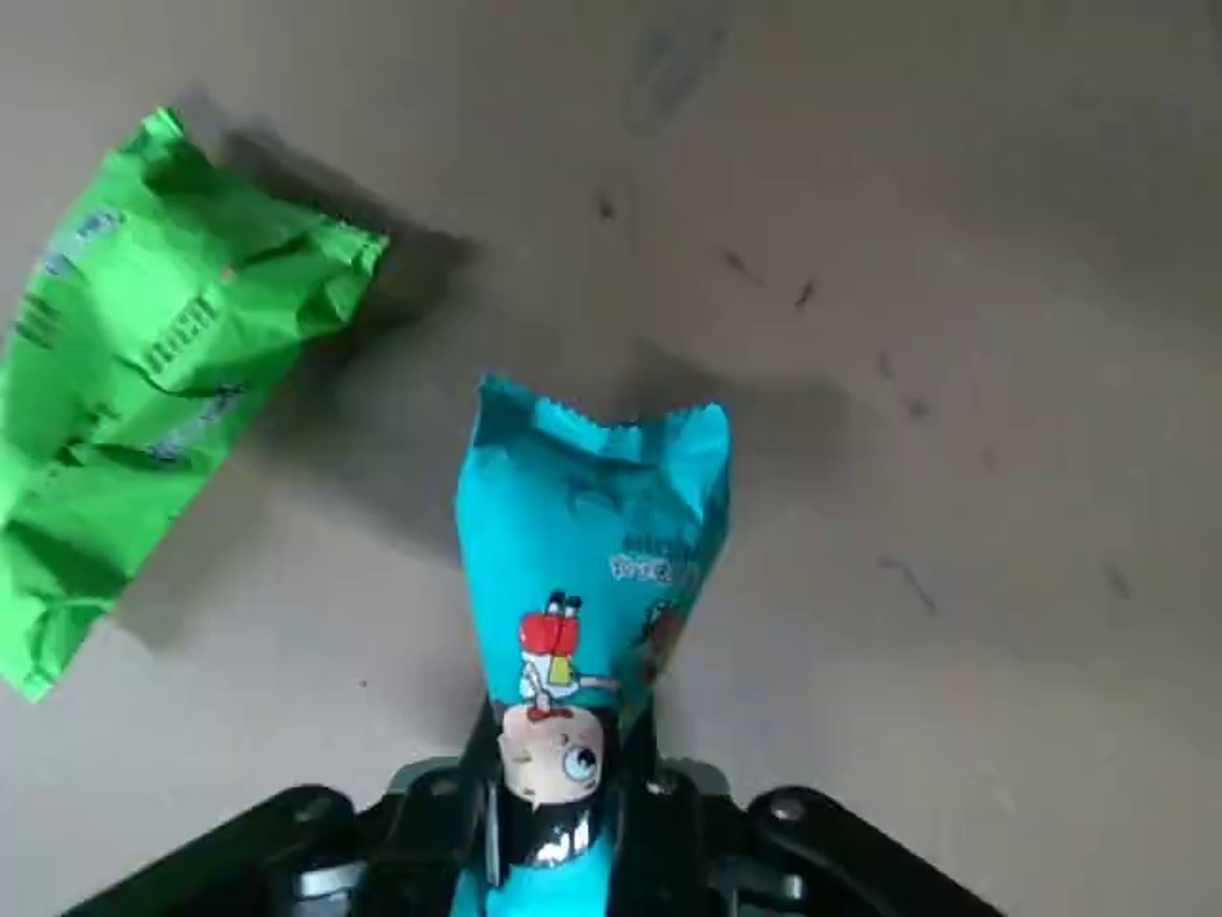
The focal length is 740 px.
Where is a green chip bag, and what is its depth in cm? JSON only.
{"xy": [151, 381], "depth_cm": 14.4}
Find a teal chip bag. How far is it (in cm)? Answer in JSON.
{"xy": [587, 575], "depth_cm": 11.7}
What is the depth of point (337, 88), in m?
0.18
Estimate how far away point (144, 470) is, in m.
0.15
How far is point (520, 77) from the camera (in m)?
0.18
